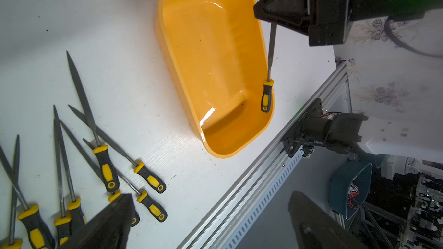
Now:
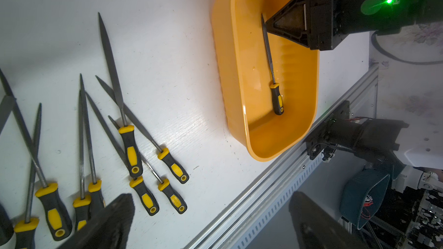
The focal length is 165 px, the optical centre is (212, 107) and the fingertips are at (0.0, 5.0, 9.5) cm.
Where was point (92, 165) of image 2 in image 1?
[70, 185]
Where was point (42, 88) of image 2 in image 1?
[19, 121]
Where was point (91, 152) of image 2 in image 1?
[68, 173]
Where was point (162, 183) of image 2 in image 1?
[140, 195]
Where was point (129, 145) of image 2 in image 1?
[104, 163]
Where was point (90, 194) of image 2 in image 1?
[70, 212]
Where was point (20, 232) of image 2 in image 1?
out of view
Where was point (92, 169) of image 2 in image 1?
[70, 189]
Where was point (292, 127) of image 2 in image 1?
[255, 121]
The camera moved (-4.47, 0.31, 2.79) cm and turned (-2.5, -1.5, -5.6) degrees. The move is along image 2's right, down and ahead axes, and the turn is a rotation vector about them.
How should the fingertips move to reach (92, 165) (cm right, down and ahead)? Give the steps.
Match in image 1: (70, 185)
Lens distortion: small
With the camera's turn undone = (70, 185) rotated by (2.5, 1.5, 5.6) degrees = (73, 161)
Shift in x = 73 - 92 = -19 px
Pixels from centre = 73 - 212 = -139 px
Depth = (focal length * move right - pixels from centre * move ahead) / shift = (165 * (-4.47) - (-139) * 2.79) / (-19) = (-737.55 - (-387.81)) / (-19) = -349.74 / (-19) = 18.4 cm
Right of the camera: about -13.5 cm
Down from the camera: about 6.2 cm
From the fingertips = (right, down, depth) - fingertips = (-13.5, 6.2, 18.4) - (0.0, 5.0, 9.5) = (-13.5, 1.2, 8.9) cm
Is that point where the fingertips would close? no
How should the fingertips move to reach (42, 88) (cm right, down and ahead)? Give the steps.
Match in image 1: (19, 121)
Lens distortion: small, but non-square pixels can throw off triangulation
Depth: about 15.9 cm
Right of the camera: about -16.5 cm
Down from the camera: about -1.7 cm
From the fingertips = (right, down, depth) - fingertips = (-16.5, -1.7, 15.9) - (0.0, 5.0, 9.5) = (-16.5, -6.7, 6.4) cm
Is that point where the fingertips would close? no
